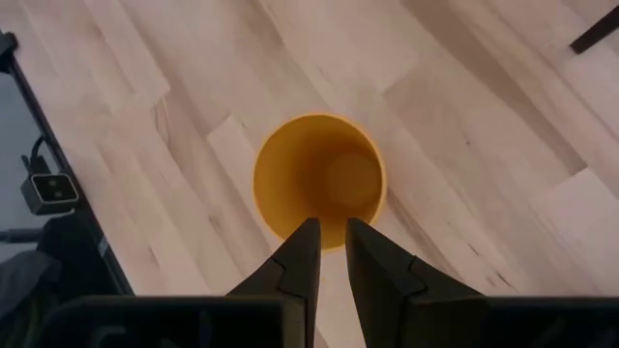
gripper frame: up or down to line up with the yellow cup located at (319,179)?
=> down
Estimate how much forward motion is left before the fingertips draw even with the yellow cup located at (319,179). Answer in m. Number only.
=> 0.195
